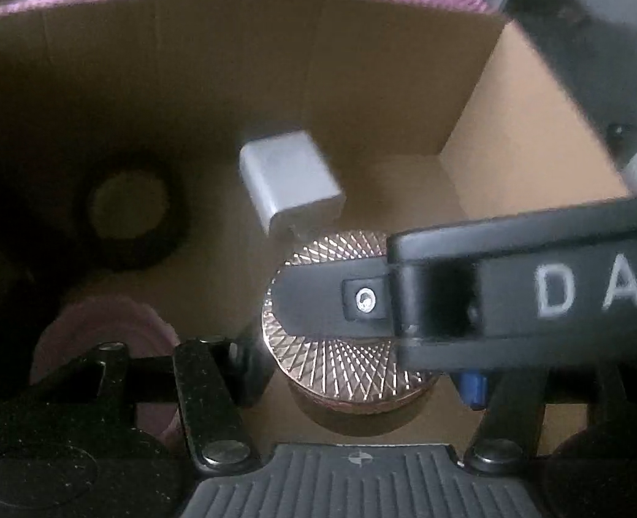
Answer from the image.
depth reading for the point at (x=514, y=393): 81 mm
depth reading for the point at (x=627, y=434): 59 mm
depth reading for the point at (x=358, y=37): 201 mm
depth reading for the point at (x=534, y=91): 196 mm
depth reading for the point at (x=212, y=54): 194 mm
